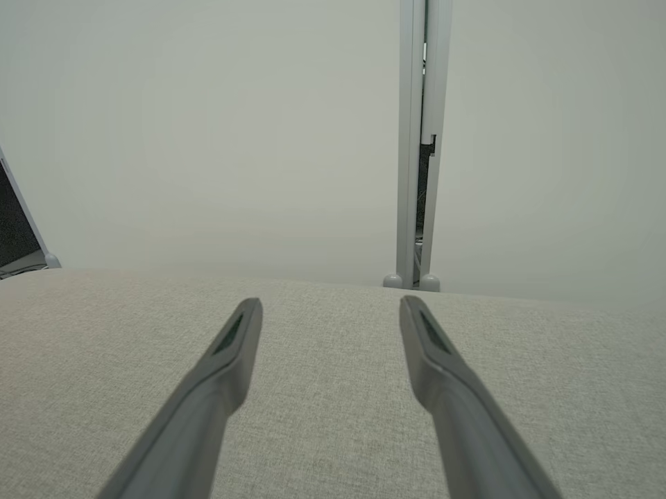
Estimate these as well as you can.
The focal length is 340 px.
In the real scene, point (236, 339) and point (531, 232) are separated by 63.9 cm, point to point.
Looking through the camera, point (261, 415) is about 23.0 cm away.
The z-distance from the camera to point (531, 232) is 60.4 cm.
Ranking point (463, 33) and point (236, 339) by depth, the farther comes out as point (463, 33).
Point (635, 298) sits 59.5 cm from the camera.
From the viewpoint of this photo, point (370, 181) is 64.0 cm away.
